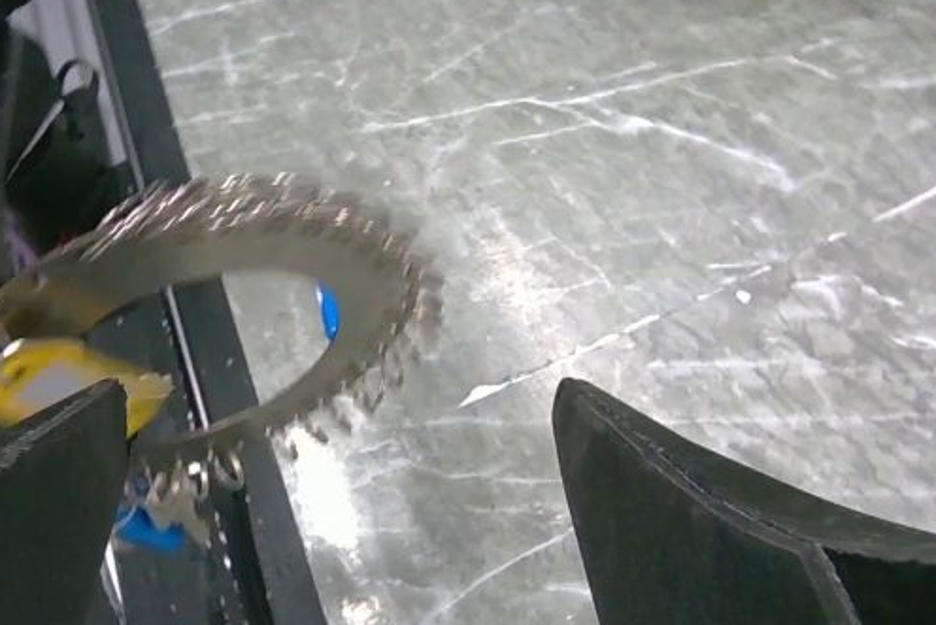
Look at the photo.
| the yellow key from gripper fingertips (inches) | 2.6 |
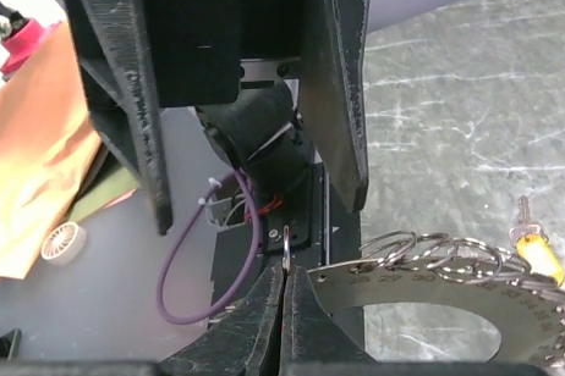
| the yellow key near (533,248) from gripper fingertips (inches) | 11.8 |
